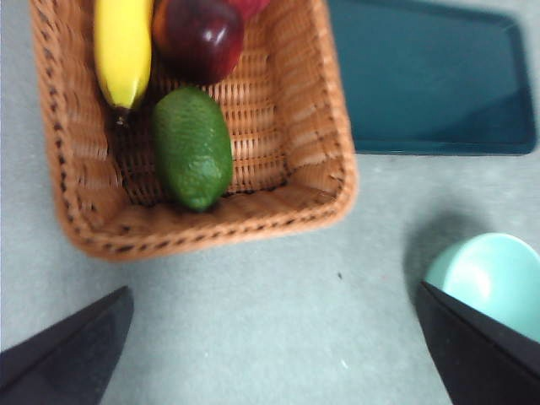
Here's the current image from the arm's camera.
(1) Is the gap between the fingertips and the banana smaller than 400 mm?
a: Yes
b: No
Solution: a: Yes
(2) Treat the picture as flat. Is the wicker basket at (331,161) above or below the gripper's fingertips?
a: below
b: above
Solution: b: above
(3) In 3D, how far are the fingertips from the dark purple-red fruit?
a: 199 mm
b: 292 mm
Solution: a: 199 mm
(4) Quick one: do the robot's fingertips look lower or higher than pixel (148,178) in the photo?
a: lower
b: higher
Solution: a: lower
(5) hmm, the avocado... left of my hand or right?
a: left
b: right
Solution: a: left
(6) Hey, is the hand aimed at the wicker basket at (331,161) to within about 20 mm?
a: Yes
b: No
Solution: b: No
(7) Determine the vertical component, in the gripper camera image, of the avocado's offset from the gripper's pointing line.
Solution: 17 mm up
